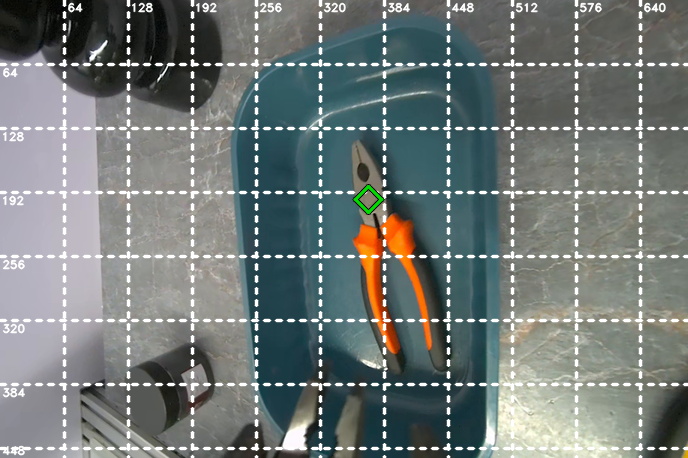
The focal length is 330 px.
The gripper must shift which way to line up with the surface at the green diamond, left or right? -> right
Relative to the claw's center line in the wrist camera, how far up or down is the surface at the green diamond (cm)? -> 2.0 cm up
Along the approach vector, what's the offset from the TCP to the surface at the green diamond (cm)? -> 16.5 cm
